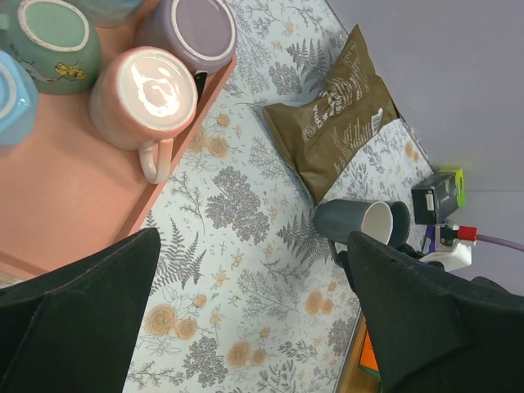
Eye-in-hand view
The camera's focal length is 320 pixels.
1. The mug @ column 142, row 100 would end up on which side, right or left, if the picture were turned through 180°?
right
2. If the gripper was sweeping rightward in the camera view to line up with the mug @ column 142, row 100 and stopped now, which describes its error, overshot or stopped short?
overshot
